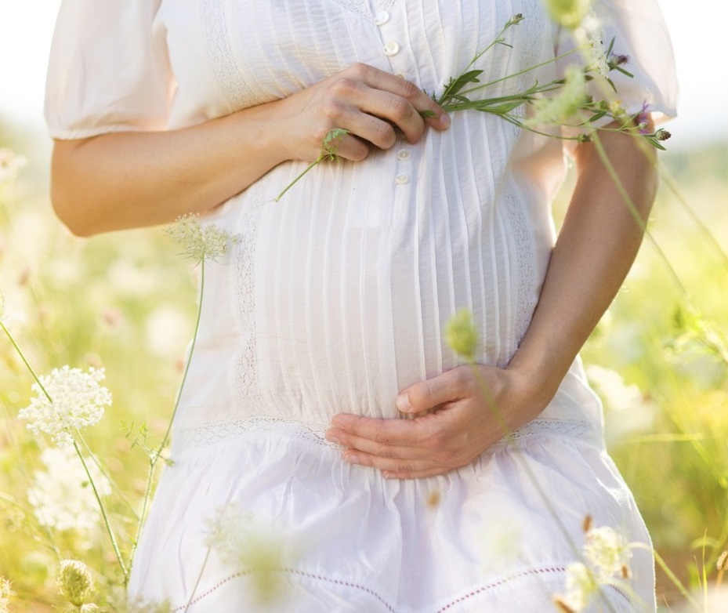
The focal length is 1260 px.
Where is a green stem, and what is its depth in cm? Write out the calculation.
Position in the image: (169, 425)
Endpoints: (129, 564), (202, 260)
Apparent span = √((202 - 129)² + (564 - 260)²) = 313 px
Actual span ≈ 26.0 cm
Distance = focal length · actual span / apparent span = 1260 · 26.0 / 313 = 104.7 cm
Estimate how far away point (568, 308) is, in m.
1.078
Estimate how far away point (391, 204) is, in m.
1.026
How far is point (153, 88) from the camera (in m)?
1.175
